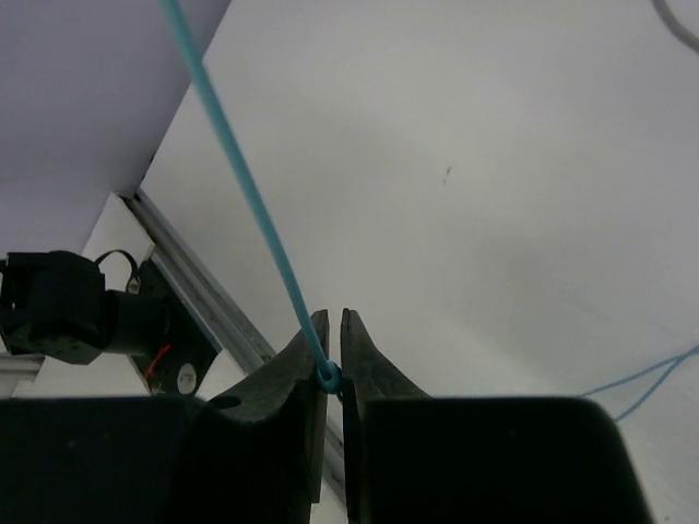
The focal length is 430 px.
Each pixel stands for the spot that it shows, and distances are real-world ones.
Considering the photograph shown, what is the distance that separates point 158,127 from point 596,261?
0.61 metres

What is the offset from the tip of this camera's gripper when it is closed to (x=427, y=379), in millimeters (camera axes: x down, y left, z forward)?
(51, -52, 116)

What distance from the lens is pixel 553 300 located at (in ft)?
0.75

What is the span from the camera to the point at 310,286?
348mm

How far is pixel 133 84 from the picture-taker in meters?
0.58

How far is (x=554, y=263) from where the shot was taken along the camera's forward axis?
23.4 cm

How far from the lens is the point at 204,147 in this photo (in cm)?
51.2

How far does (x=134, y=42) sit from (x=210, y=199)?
26.8 centimetres

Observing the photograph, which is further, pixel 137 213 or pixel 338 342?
pixel 137 213

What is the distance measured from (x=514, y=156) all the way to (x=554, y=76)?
0.172 feet

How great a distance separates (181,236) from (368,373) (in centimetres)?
46.0

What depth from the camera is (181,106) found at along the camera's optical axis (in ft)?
1.91

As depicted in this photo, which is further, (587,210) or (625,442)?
(587,210)

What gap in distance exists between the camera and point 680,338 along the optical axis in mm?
192

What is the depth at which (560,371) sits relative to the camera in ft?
0.72

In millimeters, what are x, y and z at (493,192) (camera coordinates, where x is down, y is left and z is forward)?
(-45, -87, 266)

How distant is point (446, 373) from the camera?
0.26 metres

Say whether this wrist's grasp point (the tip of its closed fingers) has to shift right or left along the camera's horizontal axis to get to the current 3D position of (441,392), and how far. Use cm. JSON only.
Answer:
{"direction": "right", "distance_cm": 5.9}

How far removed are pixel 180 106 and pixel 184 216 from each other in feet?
0.60

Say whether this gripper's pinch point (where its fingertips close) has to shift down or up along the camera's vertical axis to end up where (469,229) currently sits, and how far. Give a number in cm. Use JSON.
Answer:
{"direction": "up", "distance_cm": 4.1}

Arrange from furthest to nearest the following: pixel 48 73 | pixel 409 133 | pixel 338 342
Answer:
1. pixel 48 73
2. pixel 409 133
3. pixel 338 342

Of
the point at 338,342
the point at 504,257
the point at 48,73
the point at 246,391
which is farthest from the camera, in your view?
the point at 48,73

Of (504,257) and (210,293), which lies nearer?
(504,257)

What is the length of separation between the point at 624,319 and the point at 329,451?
0.21 meters

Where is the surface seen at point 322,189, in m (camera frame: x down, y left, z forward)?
(-0.064, 0.024, 0.364)

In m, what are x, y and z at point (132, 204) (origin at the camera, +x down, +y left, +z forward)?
(-0.085, 0.308, 0.604)

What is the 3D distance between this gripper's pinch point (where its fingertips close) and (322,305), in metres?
0.19
